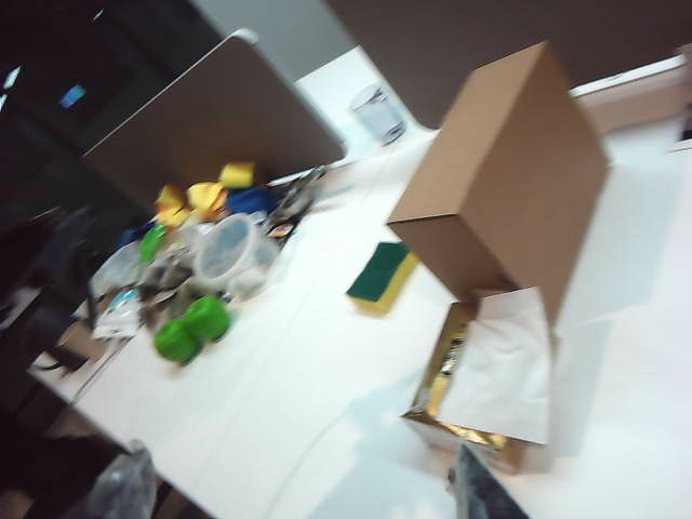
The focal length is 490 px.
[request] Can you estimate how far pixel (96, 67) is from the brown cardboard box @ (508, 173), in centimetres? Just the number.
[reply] 435.1
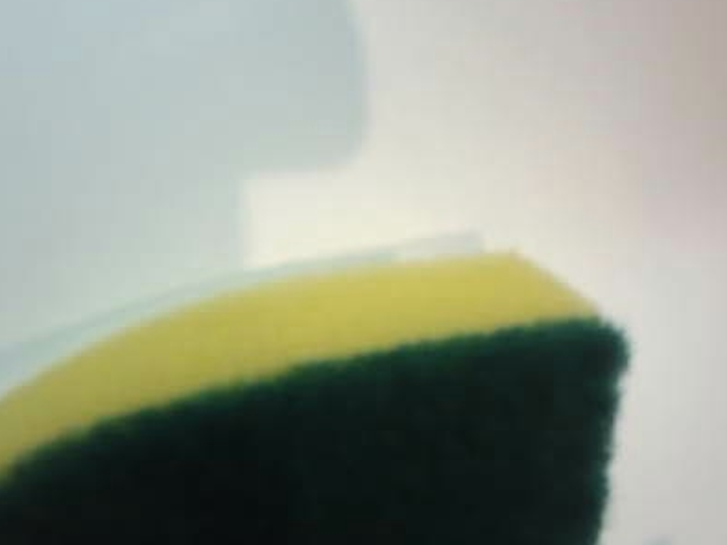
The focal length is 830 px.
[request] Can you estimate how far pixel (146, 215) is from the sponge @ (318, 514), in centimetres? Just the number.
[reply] 4.1
